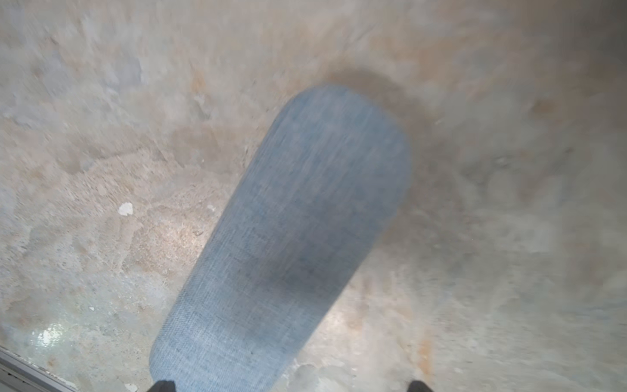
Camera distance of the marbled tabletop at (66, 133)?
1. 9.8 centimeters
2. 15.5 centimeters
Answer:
2
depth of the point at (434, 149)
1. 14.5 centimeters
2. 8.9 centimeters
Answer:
1
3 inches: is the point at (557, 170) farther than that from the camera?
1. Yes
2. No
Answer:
1
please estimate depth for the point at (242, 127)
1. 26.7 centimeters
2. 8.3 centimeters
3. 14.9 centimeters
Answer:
3
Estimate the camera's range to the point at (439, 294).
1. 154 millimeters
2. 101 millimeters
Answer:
1
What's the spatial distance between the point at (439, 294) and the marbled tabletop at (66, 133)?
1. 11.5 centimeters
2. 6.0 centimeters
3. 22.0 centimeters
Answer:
3
